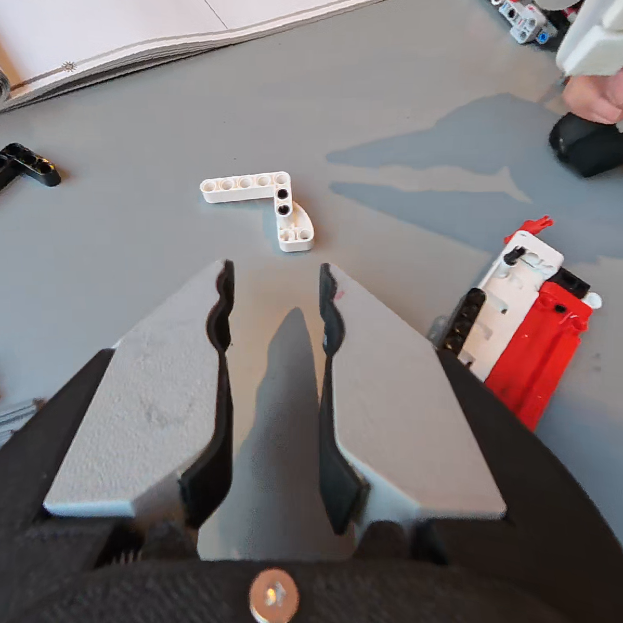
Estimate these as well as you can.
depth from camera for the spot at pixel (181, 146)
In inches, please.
7.6 in

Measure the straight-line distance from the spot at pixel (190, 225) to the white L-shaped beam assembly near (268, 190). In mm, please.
38 mm

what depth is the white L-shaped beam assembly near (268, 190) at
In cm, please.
18.6 cm

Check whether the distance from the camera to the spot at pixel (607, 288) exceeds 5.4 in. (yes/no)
yes

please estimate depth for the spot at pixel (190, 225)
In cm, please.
17.9 cm

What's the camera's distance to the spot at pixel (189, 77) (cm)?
21.0 cm

